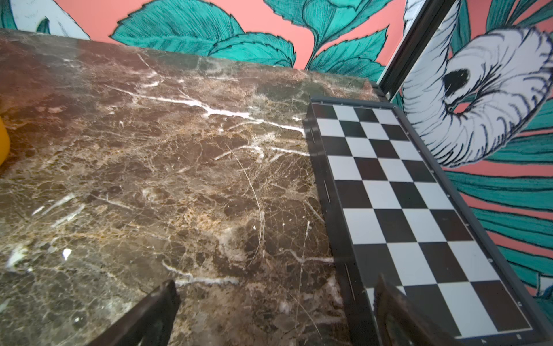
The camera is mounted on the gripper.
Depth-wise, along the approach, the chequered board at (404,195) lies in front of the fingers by 9.1 cm.
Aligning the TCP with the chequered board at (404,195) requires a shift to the right.
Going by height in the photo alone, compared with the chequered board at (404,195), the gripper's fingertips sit lower.
